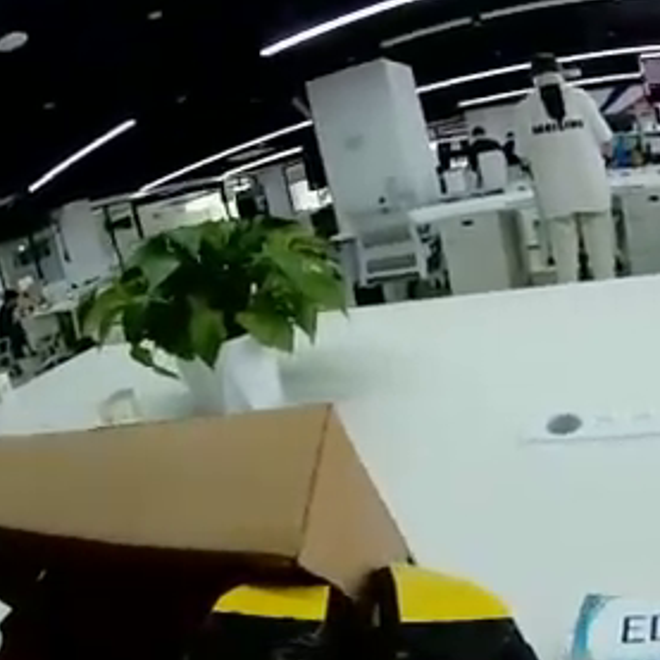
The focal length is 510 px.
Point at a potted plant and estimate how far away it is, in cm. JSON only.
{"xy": [210, 294], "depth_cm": 64.6}
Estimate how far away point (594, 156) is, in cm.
241.7
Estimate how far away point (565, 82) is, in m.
2.380
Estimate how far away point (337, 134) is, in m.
5.277
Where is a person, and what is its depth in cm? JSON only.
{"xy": [556, 158], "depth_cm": 246.0}
